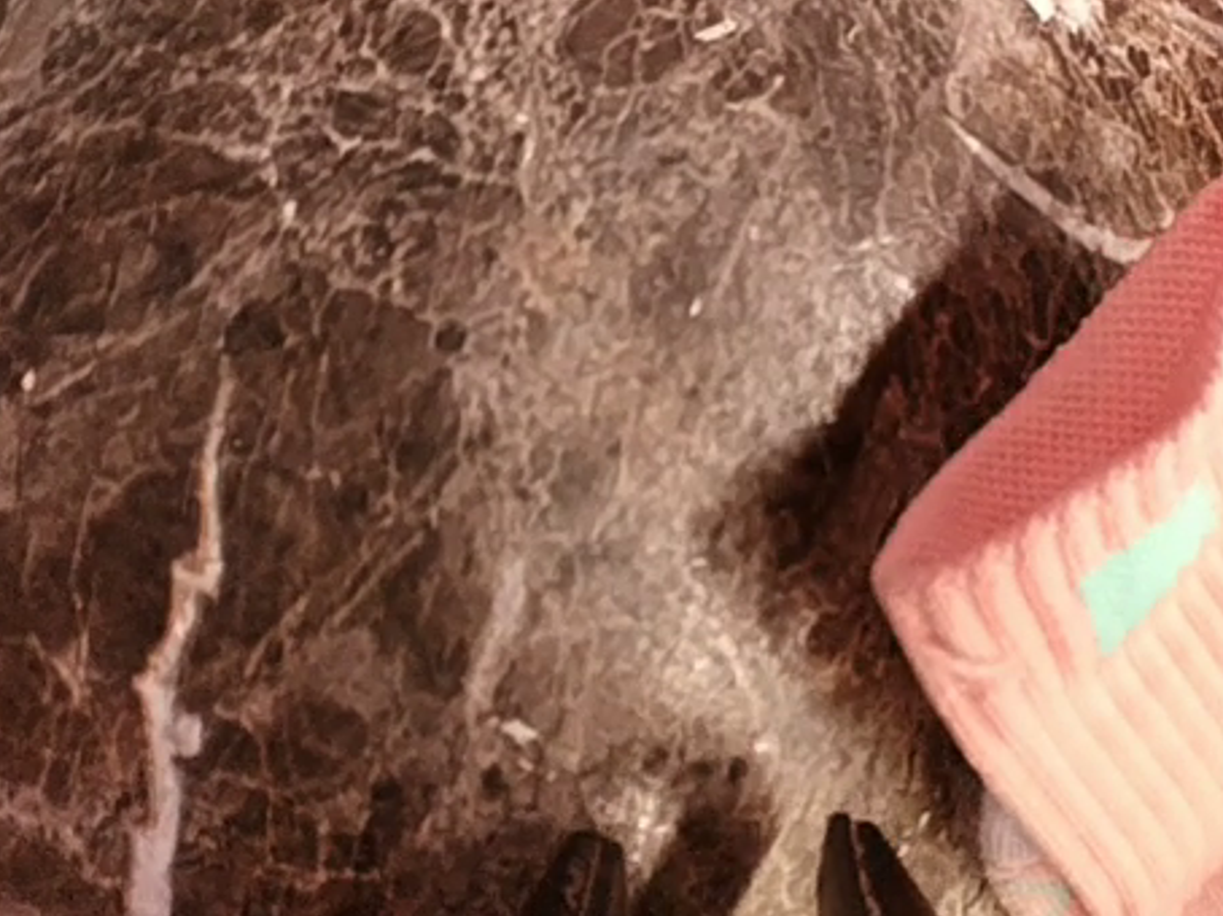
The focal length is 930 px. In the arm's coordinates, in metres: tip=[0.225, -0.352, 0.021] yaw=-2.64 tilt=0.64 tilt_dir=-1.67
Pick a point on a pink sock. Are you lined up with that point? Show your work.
Pink sock: at (1183, 618)
Spot straight below the gripper: (686, 825)
Gap right in the picture ≈ 0.051 m
Gap up in the picture ≈ 0.024 m
Picture right, in the arm's axes = (cos(yaw), sin(yaw)) = (cos(-2.64), sin(-2.64)) = (-0.877, -0.481)
Picture up, in the arm's axes = (-sin(yaw), cos(yaw)) = (0.481, -0.877)
Move = gap right × picture right + gap up × picture up = 0.051 × (-0.877, -0.481) + 0.024 × (0.481, -0.877) = (-0.033, -0.046) m
Target = tip + move = (0.225, -0.352) + (-0.033, -0.046) = (0.192, -0.398) m
Length of the move = √((-0.033)² + (-0.046)²) = 0.057 m
Lined up (within 0.02 m)? 0.057 ≥ 0.02, so no
